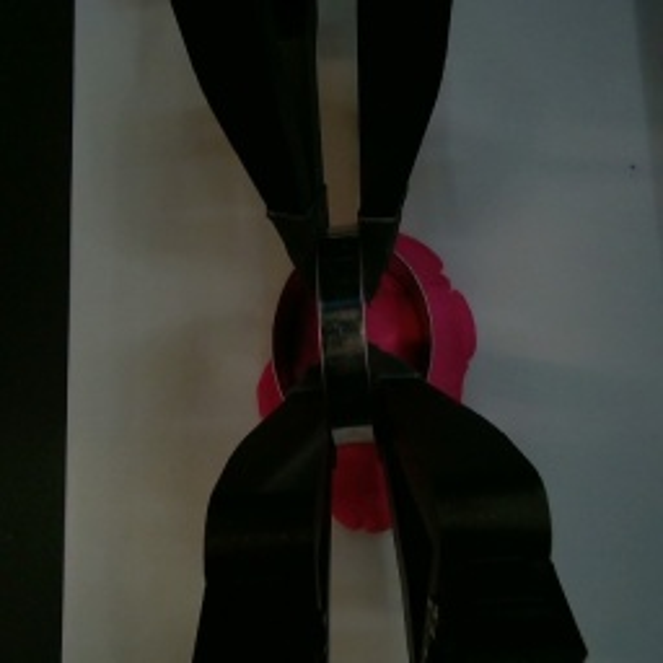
I'd like the distance from the camera to the spot at pixel 550,104. Use centimeters. A rough figure will do. Say it as you would aloud. -> fifteen centimetres
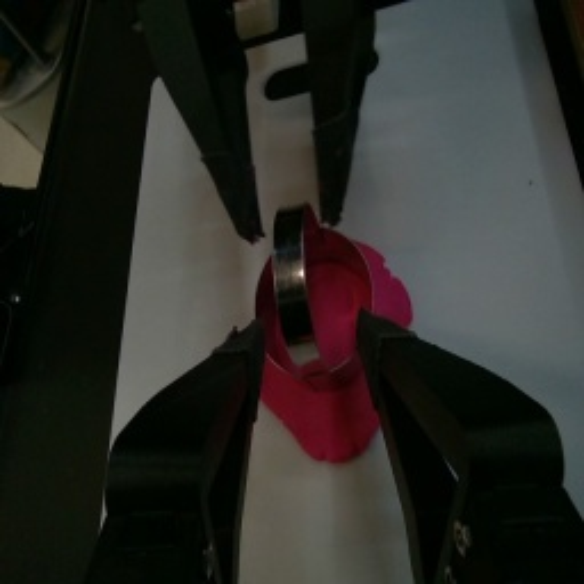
I'd like the distance from the camera to the spot at pixel 69,304. Use centimeters. A rough figure will do. Say it as you would aloud. -> twenty-five centimetres
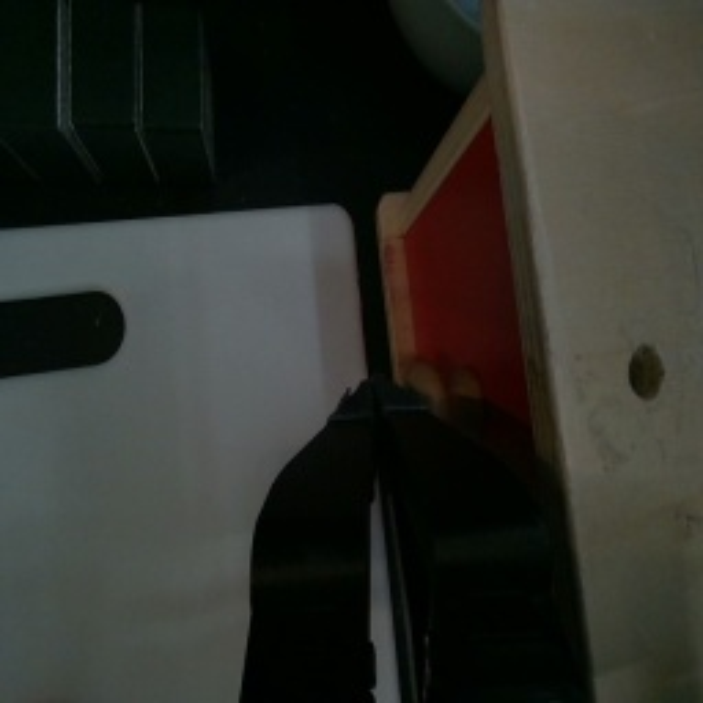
I'd like the distance from the camera to the spot at pixel 325,116. Use centimeters. A rough figure will do. Say it as you would aloud. -> twenty centimetres
